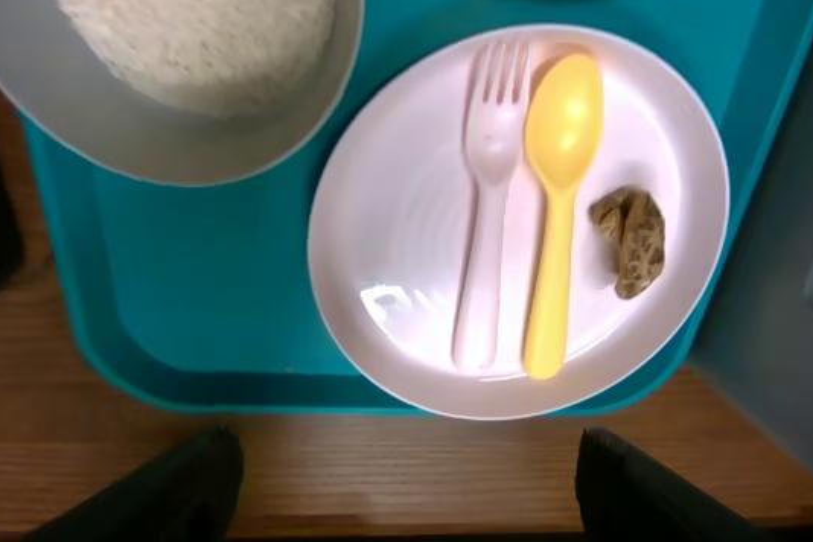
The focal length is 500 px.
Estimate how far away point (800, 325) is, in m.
0.202
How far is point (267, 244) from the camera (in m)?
0.230
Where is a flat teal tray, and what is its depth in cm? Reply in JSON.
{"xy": [181, 300], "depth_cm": 24.0}
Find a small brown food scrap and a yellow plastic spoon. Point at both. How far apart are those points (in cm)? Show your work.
Small brown food scrap: at (632, 239), depth ≈ 21.5 cm
Yellow plastic spoon: at (561, 194), depth ≈ 21.8 cm
Offset across the image ≈ 3.7 cm
Depth offset = 21.8 - 21.5 = 0.3 cm
Total distance = sqrt(offset across the image^2 + depth offset^2) = sqrt(3.7^2 + 0.3^2) = 3.7 cm
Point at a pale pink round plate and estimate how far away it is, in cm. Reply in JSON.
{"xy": [410, 255], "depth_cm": 23.4}
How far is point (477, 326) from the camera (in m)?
0.253
